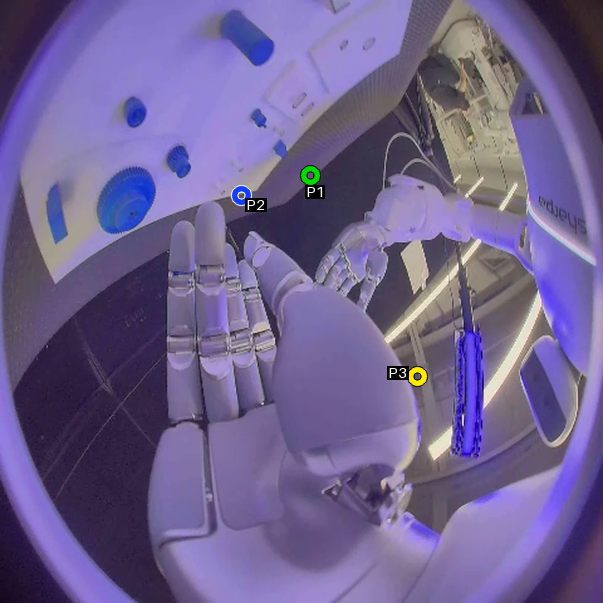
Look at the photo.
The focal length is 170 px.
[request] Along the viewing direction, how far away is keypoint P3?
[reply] 85.1 in.
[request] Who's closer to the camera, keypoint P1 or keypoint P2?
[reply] Keypoint P2.
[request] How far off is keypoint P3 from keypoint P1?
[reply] 108.5 in.
